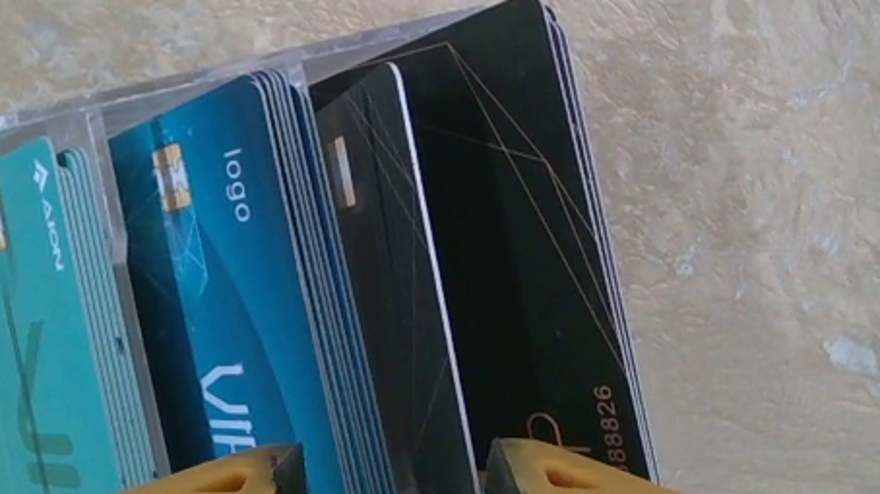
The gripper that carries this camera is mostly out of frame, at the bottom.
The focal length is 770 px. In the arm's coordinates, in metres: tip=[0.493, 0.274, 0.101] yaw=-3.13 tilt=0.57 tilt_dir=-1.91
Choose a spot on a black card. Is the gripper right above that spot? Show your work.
Black card: pixel (408, 361)
Where the gripper would land: (365, 431)
Gap right in the picture: about 0.006 m
Gap up in the picture: about 0.011 m
Picture right, in the arm's axes = (cos(yaw), sin(yaw)) = (cos(-3.13), sin(-3.13)) = (-1.000, -0.012)
Picture up, in the arm's axes = (-sin(yaw), cos(yaw)) = (0.012, -1.000)
Move = gap right * picture right + gap up * picture up = 0.006 * (-1.000, -0.012) + 0.011 * (0.012, -1.000) = (-0.006, -0.011) m
Goal = tip + move = (0.493, 0.274) + (-0.006, -0.011) = (0.487, 0.263) m
Distance to move = sqrt((-0.006)^2 + (-0.011)^2) = 0.013 m
Lined up (within 0.02 m)? 0.013 < 0.02, so yes
